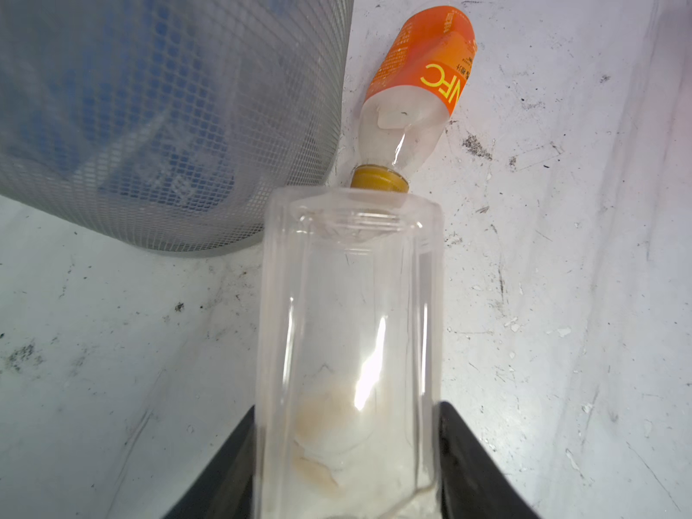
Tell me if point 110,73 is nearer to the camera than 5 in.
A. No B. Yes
B.
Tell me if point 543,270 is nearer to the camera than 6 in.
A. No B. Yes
A.
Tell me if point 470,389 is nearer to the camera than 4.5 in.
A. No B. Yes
A.
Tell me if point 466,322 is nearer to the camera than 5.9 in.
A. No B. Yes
A.
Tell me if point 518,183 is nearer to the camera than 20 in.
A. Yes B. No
A.
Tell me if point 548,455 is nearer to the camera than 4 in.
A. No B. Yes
A.
